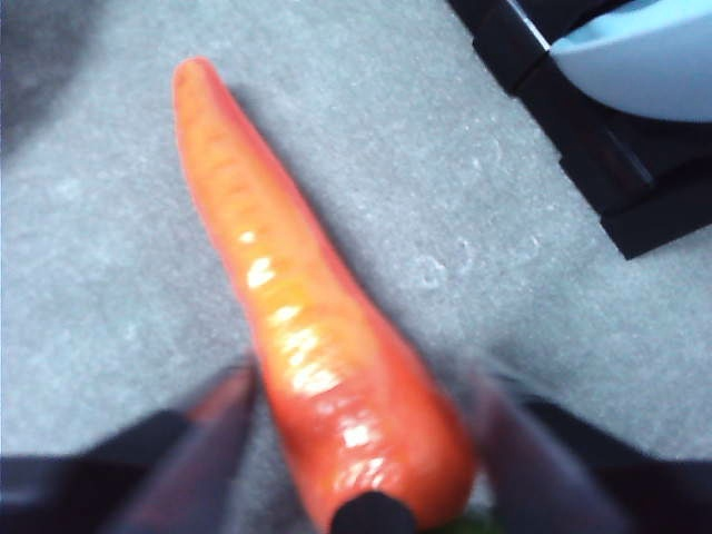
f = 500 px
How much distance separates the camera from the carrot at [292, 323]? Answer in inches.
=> Estimated at 4.5 inches.
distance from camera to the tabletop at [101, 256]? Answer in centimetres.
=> About 14.3 centimetres from the camera.
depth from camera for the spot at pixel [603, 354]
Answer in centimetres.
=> It's roughly 15.9 centimetres from the lens.
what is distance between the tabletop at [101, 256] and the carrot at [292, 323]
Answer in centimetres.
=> About 6.7 centimetres, straight-line.
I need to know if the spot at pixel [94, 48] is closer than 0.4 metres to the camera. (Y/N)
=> Y.
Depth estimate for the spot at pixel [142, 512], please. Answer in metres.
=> Maybe 0.070 metres.
